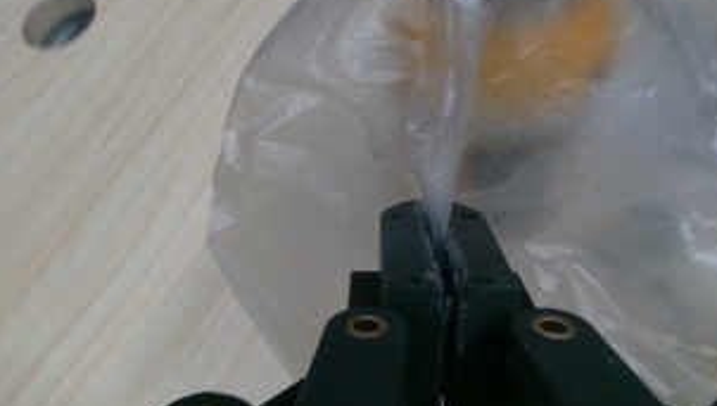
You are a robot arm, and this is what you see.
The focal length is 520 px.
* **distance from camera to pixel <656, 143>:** 21.6 centimeters
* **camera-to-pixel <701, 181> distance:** 20.7 centimeters
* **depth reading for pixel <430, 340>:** 8.1 centimeters
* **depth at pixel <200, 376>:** 22.7 centimeters
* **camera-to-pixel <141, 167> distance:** 27.8 centimeters
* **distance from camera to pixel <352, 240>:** 21.2 centimeters
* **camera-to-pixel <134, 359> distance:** 23.5 centimeters
